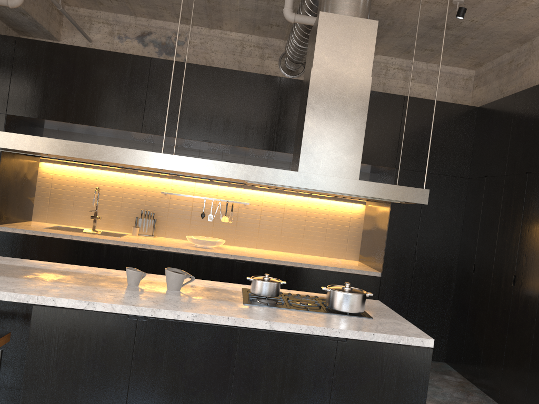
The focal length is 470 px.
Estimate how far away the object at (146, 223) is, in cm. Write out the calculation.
Edges: (144, 210), (145, 236)
True size ≈ 34.3 cm
Size in pixels = √((145 − 144)² + (236 − 210)²) = 26 px
Distance from the camera = focal length × true size ÷ size in pixels = 470 × 34.3 ÷ 26 = 620.0 cm
